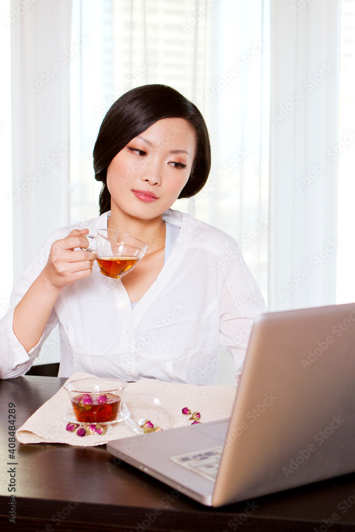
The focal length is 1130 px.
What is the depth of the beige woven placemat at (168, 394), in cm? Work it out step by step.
Endpoints: (17, 428), (231, 413)
Actual span ~ 34.3 cm
Span in pixels = sqrt((231 - 17)**2 + (428 - 413)**2) = 215 px
Distance from the camera = focal length * actual span / span in pixels = 1130 * 34.3 / 215 = 180.3 cm
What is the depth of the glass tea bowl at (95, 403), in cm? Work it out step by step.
Endpoints: (64, 385), (127, 385)
Actual span ~ 9.5 cm
Span in pixels = 127 - 64 = 63 px
Distance from the camera = focal length * actual span / span in pixels = 1130 * 9.5 / 63 = 170.4 cm
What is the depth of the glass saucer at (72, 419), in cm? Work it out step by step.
Endpoints: (62, 416), (123, 420)
Actual span ~ 9.3 cm
Span in pixels = sqrt((123 - 62)**2 + (420 - 416)**2) = 61 px
Distance from the camera = focal length * actual span / span in pixels = 1130 * 9.3 / 61 = 172.3 cm
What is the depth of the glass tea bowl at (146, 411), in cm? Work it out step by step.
Endpoints: (121, 414), (170, 414)
Actual span ~ 7.6 cm
Span in pixels = 170 - 121 = 49 px
Distance from the camera = focal length * actual span / span in pixels = 1130 * 7.6 / 49 = 175.3 cm
